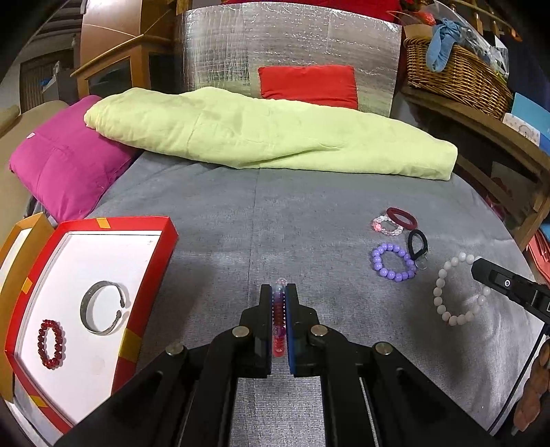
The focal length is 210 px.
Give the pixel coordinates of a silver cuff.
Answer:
(90, 309)

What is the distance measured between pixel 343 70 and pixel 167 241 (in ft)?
3.046

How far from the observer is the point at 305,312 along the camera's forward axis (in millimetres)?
93

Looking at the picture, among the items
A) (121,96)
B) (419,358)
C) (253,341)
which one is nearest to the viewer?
(253,341)

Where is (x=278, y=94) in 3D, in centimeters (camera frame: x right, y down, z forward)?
(1.5, -57.8, 71.9)

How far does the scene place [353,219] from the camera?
27.5 cm

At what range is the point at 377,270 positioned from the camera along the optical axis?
208 mm

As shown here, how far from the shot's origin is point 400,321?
0.165 metres

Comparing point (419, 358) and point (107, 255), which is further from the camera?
point (107, 255)

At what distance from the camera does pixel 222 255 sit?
0.230m

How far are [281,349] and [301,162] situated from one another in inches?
13.34

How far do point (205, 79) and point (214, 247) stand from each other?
908mm

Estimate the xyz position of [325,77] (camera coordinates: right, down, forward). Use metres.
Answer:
(0.209, -0.647, 0.667)

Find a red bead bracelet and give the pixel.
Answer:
(52, 344)

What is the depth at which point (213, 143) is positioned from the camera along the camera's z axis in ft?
1.117

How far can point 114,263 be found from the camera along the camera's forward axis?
0.198m

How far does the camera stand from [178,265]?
0.216 m

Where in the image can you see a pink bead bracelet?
(279, 330)

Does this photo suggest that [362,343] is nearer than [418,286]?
Yes

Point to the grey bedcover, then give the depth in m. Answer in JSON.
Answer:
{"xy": [309, 213], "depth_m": 0.283}

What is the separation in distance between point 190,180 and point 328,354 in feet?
1.160
